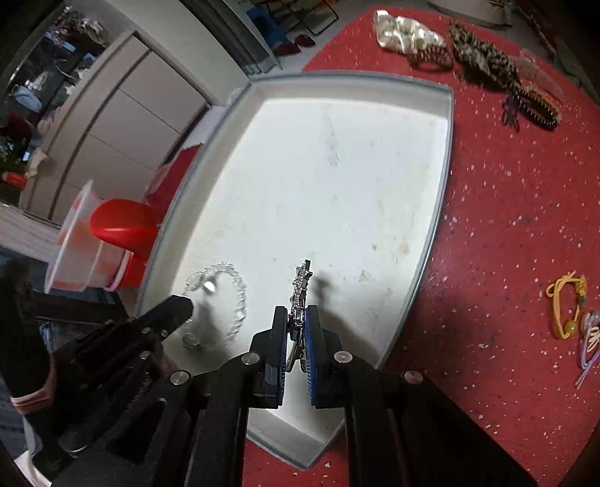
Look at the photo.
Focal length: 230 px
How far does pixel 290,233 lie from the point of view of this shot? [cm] 17.2
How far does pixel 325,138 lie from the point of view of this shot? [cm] 18.0
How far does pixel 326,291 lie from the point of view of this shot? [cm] 15.2
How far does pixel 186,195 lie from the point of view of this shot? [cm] 20.9
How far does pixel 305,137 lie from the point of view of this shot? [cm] 18.8
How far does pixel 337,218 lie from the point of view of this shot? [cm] 16.0
